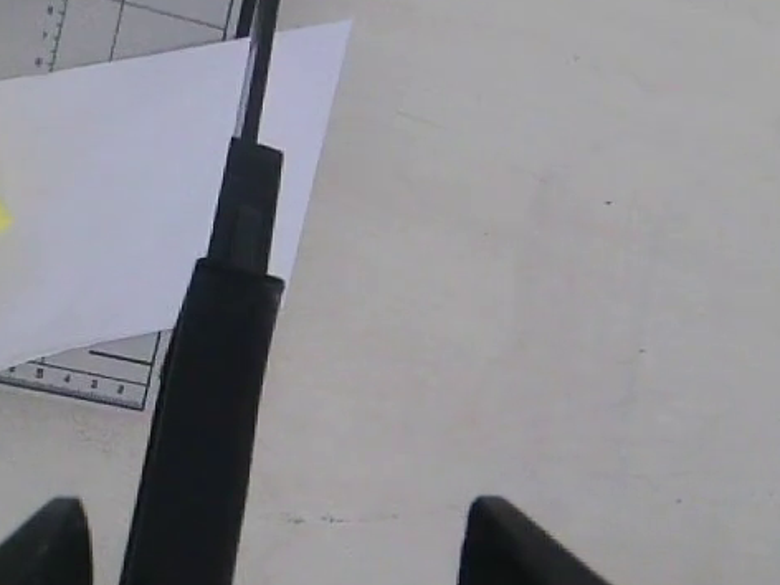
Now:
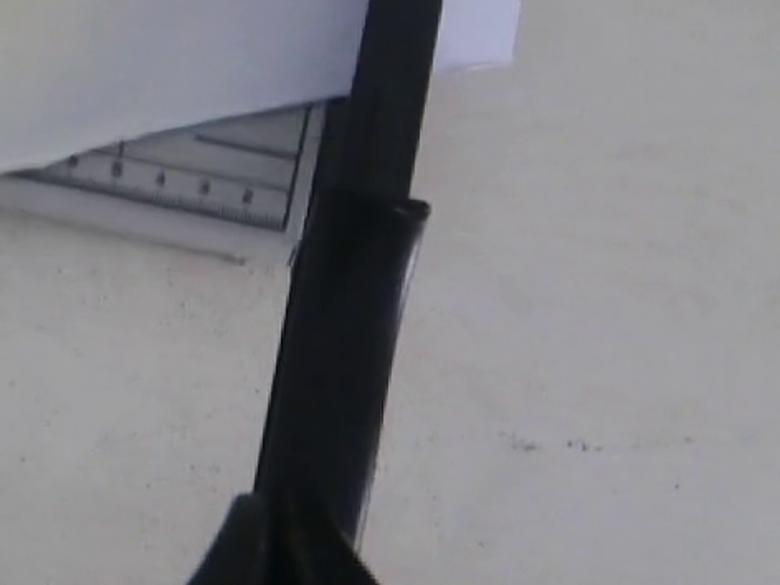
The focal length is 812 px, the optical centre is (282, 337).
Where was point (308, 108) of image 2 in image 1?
[159, 332]
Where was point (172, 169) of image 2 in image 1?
[74, 372]
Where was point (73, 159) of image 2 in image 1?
[12, 368]
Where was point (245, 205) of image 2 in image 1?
[118, 395]
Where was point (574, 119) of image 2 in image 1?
[336, 311]
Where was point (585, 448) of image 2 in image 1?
[332, 521]
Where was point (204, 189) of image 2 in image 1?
[93, 384]
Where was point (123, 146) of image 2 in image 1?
[43, 359]
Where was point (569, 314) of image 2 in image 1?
[328, 436]
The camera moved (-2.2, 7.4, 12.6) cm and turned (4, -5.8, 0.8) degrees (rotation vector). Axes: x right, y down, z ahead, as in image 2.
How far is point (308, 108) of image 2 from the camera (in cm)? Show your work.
In image 1: (159, 332)
Lens distortion: small
Corrected for the turn = (159, 332) rotated by (-4, 5.8, -0.8) degrees = (242, 390)
Disparity in y = 390 − 108 = 282 px
Pixels from centre = 390 − 337 = 53 px
Depth = (focal length × move down − pixels from centre × move ahead) / disparity = (812 × 7.4 − 53 × 12.6) / 282 = (6008.8 − 667.8) / 282 = 5341 / 282 = 18.9 cm
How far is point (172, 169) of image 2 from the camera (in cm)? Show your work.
In image 1: (74, 372)
Lens distortion: small
Corrected for the turn = (74, 372) rotated by (-4, 5.8, -0.8) degrees = (160, 430)
Disparity in y = 430 − 169 = 261 px
Pixels from centre = 430 − 337 = 93 px
Depth = (focal length × move down − pixels from centre × move ahead) / disparity = (812 × 7.4 − 93 × 12.6) / 261 = (6008.8 − 1171.8) / 261 = 4837 / 261 = 18.5 cm
